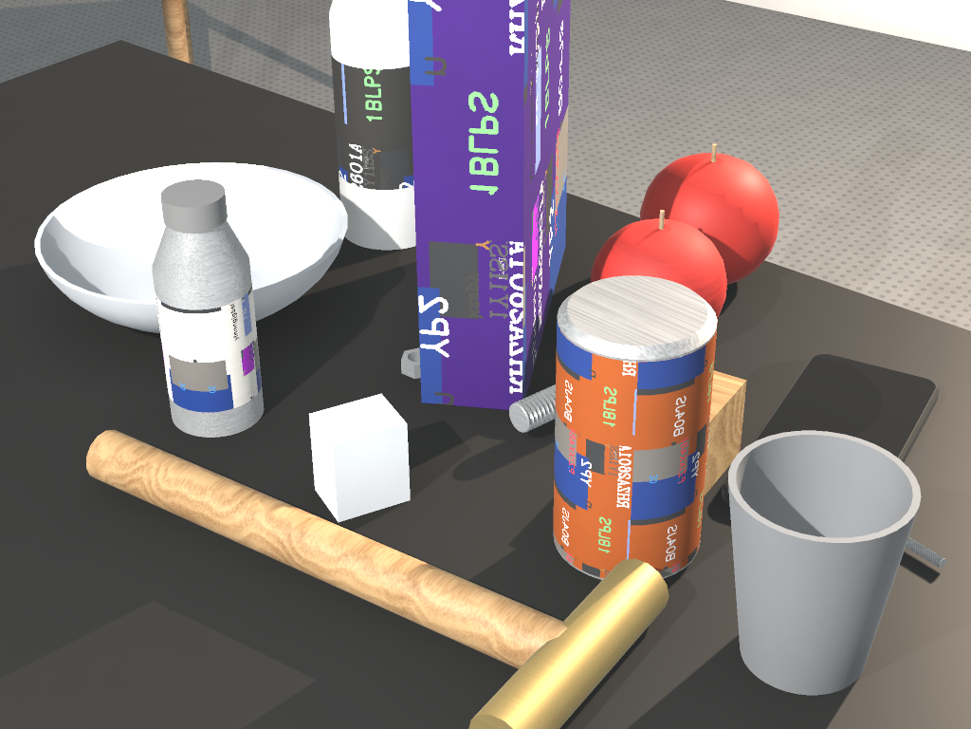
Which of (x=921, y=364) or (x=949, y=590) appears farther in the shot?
(x=921, y=364)

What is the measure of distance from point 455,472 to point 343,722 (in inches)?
6.81

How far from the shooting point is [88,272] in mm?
918

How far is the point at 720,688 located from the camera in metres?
0.648

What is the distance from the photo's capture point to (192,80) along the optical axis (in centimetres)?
120.2

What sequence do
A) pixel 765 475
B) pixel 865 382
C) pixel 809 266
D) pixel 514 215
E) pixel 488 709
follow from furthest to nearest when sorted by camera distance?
pixel 809 266 > pixel 865 382 > pixel 514 215 > pixel 765 475 > pixel 488 709

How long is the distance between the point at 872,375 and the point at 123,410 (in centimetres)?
38.6

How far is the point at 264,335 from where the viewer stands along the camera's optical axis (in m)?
0.886

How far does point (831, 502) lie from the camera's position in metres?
0.659

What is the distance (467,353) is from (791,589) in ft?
0.817

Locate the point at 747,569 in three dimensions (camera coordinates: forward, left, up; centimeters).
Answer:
(62.3, -10.2, -7.9)

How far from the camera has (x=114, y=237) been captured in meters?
0.947

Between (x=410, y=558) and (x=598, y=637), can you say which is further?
(x=410, y=558)

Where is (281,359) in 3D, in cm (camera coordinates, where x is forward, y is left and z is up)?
(86.4, 11.0, 0.3)

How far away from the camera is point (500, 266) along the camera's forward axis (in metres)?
0.776

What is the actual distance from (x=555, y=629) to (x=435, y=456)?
6.57 inches

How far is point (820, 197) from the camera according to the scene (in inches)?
98.93
